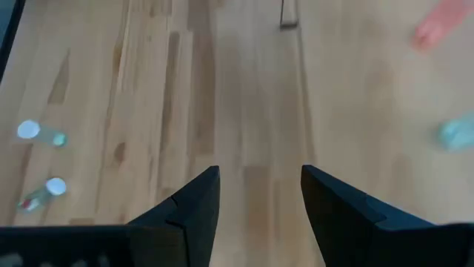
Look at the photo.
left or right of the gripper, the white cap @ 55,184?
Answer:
Left for the white cap @ 55,184.
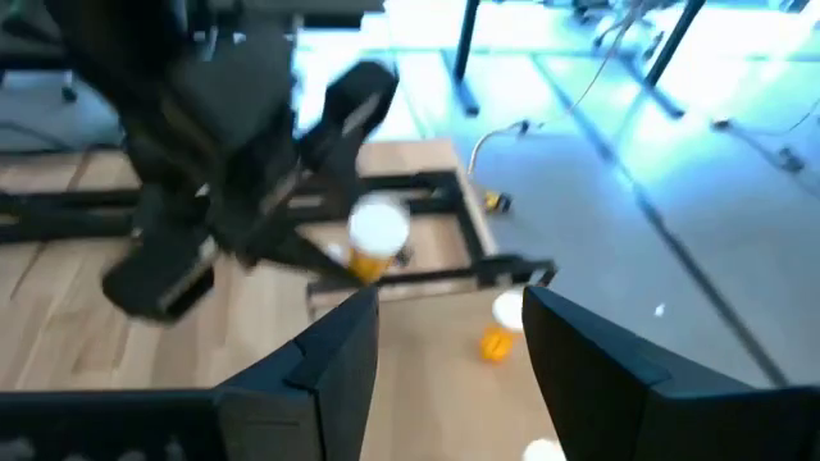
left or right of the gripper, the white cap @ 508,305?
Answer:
Right for the white cap @ 508,305.
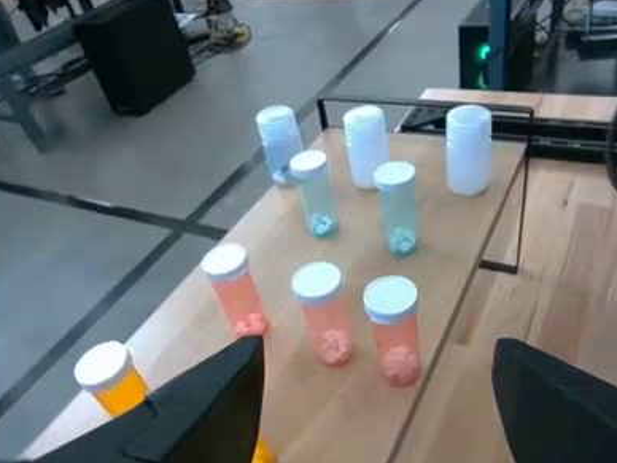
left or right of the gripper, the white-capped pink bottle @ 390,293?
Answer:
Right for the white-capped pink bottle @ 390,293.
